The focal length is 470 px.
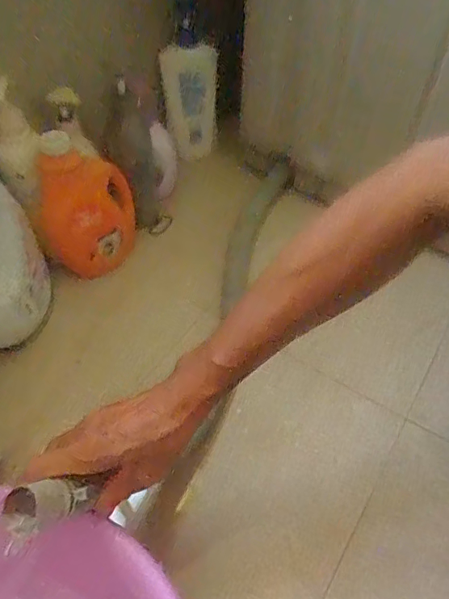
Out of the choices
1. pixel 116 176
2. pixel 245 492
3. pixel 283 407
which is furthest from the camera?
pixel 116 176

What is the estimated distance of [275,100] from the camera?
0.88m

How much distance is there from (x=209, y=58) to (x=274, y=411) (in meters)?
0.65

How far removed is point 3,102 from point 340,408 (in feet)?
1.82

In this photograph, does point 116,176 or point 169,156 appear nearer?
point 116,176

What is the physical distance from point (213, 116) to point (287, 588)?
83.2cm

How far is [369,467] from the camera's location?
547mm

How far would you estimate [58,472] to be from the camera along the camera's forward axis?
0.35 metres

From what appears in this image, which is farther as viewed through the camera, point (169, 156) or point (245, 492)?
point (169, 156)

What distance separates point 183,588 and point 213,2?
2.617 ft

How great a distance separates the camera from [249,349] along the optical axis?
333 millimetres

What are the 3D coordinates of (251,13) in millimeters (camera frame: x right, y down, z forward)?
(42, -447, 736)

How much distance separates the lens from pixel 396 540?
1.633ft

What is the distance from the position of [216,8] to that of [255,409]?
2.049 feet

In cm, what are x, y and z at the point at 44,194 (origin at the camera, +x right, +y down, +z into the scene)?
(-24.7, -14.4, 64.6)

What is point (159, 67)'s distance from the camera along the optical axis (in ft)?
2.82

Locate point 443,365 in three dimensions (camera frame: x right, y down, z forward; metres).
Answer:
(0.293, 0.088, 0.630)

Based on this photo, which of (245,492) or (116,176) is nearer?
(245,492)

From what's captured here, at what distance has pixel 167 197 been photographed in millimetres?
884

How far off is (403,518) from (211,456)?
21.8 cm

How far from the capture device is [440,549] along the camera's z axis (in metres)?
0.49

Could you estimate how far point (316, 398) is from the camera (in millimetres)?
599

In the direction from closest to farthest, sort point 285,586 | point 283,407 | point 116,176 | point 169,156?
point 285,586 < point 283,407 < point 116,176 < point 169,156
